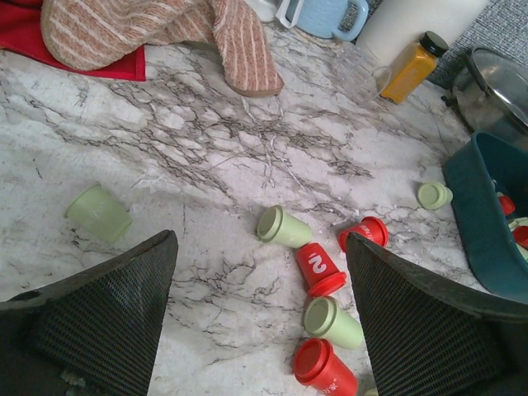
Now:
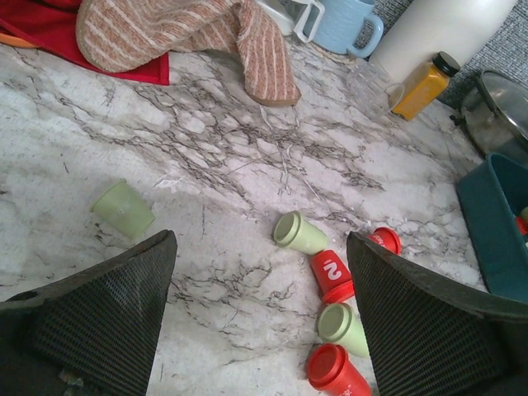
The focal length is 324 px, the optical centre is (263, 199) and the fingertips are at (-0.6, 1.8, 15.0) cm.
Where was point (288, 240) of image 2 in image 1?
[271, 235]
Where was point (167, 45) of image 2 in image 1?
[138, 40]
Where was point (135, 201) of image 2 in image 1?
[112, 204]
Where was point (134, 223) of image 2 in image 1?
[111, 226]
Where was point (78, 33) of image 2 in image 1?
[44, 31]
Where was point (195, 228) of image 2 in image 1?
[176, 228]
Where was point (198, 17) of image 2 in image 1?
[169, 9]
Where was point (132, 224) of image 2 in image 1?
[109, 228]
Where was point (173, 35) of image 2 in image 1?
[144, 29]
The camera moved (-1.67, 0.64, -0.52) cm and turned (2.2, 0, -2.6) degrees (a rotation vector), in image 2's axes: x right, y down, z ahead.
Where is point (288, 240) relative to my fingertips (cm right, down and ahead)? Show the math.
Same point in image 1: (271, 235)
Lens distortion: small
With the camera's turn undone = (271, 235) rotated by (-2.2, 0, 2.6) degrees = (269, 248)
Disparity in x = 269 − 288 = -19 px
Pixels from centre = 269 − 263 = 6 px
Depth = (focal length × move right − pixels from centre × move ahead) ÷ disparity = (324 × (-1.67) − 6 × (-0.52)) ÷ (-19) = (-541.08 − (-3.12)) ÷ (-19) = -537.96 ÷ (-19) = 28.3 cm
Right of the camera = (x − centre x) × depth ÷ focal length = (288 − 263) × 28.3 ÷ 324 = 2.2 cm
Down from the camera = (y − centre y) × depth ÷ focal length = (240 − 199) × 28.3 ÷ 324 = 3.6 cm
From the fingertips = (right, down, depth) − fingertips = (2.2, 3.6, 28.3) − (-0.6, 1.8, 15.0) = (2.8, 1.8, 13.3) cm
Between the fingers? no
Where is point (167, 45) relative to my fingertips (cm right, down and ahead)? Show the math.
Same point in image 1: (138, 40)
Lens distortion: small
With the camera's turn undone = (138, 40) rotated by (-2.2, 0, 2.6) degrees = (147, 50)
Disparity in x = 147 − 167 = -20 px
Pixels from centre = 147 − 263 = -116 px
Depth = (focal length × move right − pixels from centre × move ahead) ÷ disparity = (324 × (-1.67) − (-116) × (-0.52)) ÷ (-20) = (-541.08 − 60.32) ÷ (-20) = -601.4 ÷ (-20) = 30.1 cm
Right of the camera ≈ -9.1 cm
Down from the camera ≈ -14.4 cm
From the fingertips = (right, down, depth) − fingertips = (-9.1, -14.4, 30.1) − (-0.6, 1.8, 15.0) = (-8.5, -16.2, 15.1) cm
Between the fingers? no
